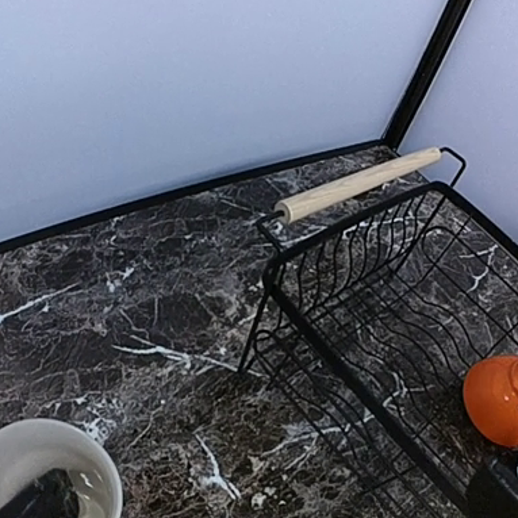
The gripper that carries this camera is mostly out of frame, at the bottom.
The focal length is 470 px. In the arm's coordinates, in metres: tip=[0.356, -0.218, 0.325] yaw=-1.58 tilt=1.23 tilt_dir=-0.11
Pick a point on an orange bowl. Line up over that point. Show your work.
Orange bowl: at (507, 398)
Where the gripper would land: below the image
Offset right in the image ≈ 0.332 m
Offset up in the image ≈ 0.172 m
Image right, in the arm's axes = (cos(yaw), sin(yaw)) = (cos(-1.58), sin(-1.58)) = (-0.009, -1.000)
Image up, in the arm's axes = (-sin(yaw), cos(yaw)) = (1.000, -0.009)
Move = offset right * image right + offset up * image up = 0.332 * (-0.009, -1.000) + 0.172 * (1.000, -0.009) = (0.169, -0.334) m
New position = tip + move = (0.356, -0.218) + (0.169, -0.334) = (0.525, -0.552) m
Distance to move = sqrt(0.169^2 + (-0.334)^2) = 0.374 m
Already lined up (within 0.02 m)? 0.374 >= 0.02, so no
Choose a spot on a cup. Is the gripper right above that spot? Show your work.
Cup: at (29, 446)
Where the gripper would land: below the image
Offset right in the image ≈ -0.107 m
Offset up in the image ≈ 0.066 m
Image right, in the arm's axes = (cos(yaw), sin(yaw)) = (cos(-1.58), sin(-1.58)) = (-0.009, -1.000)
Image up, in the arm's axes = (-sin(yaw), cos(yaw)) = (1.000, -0.009)
Move = offset right * image right + offset up * image up = -0.107 * (-0.009, -1.000) + 0.066 * (1.000, -0.009) = (0.067, 0.106) m
New position = tip + move = (0.356, -0.218) + (0.067, 0.106) = (0.423, -0.112) m
Distance to move = sqrt(0.067^2 + 0.106^2) = 0.125 m
Lined up (within 0.02 m)? 0.125 >= 0.02, so no
